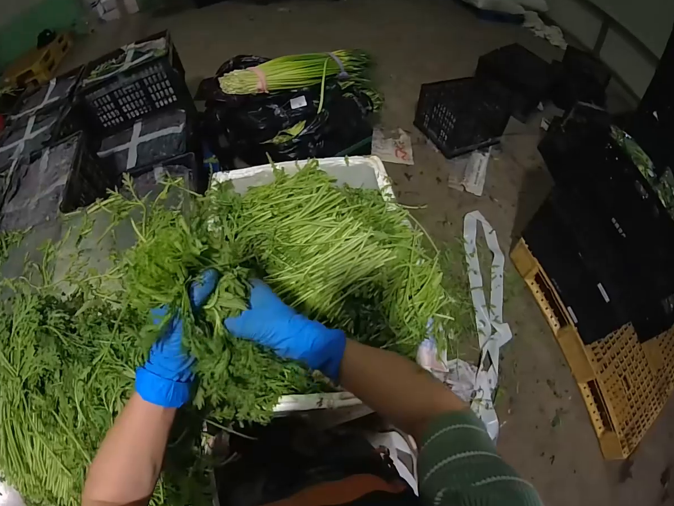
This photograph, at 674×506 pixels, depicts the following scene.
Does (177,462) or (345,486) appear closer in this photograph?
(345,486)

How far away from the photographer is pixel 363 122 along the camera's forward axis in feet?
4.683

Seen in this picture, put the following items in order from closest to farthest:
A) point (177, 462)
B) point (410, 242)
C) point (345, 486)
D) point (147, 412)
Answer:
point (345, 486) → point (147, 412) → point (177, 462) → point (410, 242)

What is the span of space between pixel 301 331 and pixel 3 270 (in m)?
0.852

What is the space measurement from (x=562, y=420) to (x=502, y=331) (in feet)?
1.743

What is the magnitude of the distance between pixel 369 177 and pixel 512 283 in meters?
1.079

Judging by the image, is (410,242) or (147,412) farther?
(410,242)

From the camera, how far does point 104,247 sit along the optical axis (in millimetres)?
614

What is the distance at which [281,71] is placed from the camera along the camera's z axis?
1.219 meters

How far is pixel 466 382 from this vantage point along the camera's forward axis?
1243 millimetres

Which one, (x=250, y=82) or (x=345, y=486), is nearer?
(x=345, y=486)

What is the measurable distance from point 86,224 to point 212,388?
1.871 feet

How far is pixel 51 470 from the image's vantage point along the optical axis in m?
0.337

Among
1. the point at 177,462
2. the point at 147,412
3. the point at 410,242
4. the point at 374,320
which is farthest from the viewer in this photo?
the point at 410,242

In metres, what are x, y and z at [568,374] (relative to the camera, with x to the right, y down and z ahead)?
(1.149, 0.553, 1.315)

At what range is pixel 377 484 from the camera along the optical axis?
0.813 ft

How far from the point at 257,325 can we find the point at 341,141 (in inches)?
45.66

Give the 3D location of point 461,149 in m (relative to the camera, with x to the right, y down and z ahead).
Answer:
(0.740, -0.595, 1.856)

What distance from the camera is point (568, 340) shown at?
1.279 m

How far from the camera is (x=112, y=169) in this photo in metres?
1.208

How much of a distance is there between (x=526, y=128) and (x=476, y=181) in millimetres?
823

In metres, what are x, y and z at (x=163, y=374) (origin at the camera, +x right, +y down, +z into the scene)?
(-0.167, 0.120, 0.291)

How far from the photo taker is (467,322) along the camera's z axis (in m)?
1.409
